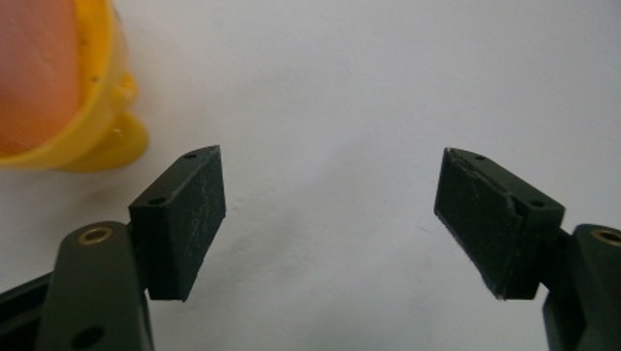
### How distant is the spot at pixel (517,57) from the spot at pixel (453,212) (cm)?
19.4 centimeters

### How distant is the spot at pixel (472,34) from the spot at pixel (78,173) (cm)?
26.4 centimeters

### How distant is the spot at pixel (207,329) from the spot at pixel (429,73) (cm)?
19.4 centimeters

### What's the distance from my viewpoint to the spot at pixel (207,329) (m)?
0.125 meters

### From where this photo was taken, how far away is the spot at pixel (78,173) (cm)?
14.3 centimeters

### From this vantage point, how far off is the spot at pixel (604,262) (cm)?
6.1 centimeters

